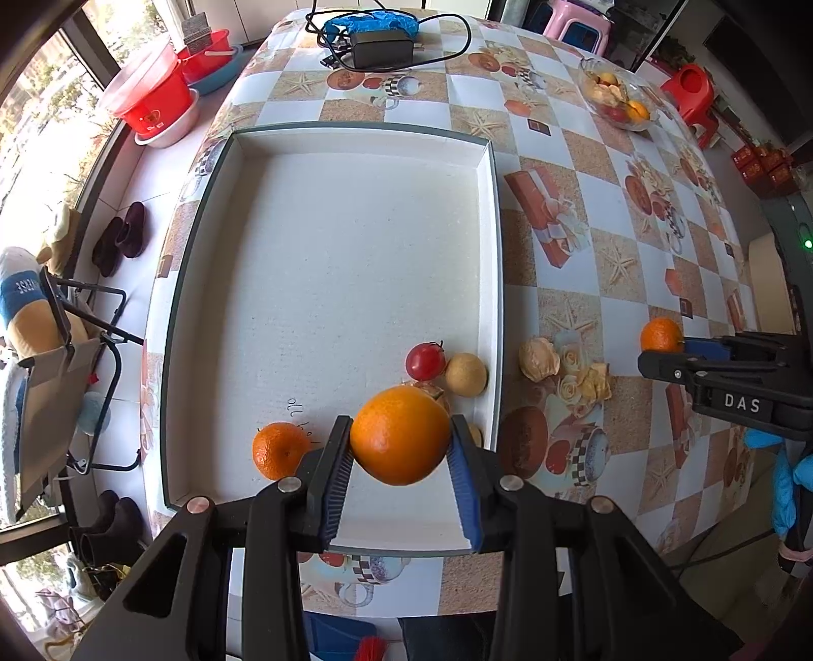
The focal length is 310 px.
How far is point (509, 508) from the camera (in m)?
0.071
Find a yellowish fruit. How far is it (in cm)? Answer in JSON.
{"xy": [467, 375], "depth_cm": 18.0}
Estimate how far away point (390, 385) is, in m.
0.196
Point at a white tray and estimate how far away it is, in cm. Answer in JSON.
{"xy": [340, 246], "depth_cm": 20.7}
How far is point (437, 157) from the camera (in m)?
0.219
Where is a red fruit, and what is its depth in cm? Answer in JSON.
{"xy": [427, 359], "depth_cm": 18.1}
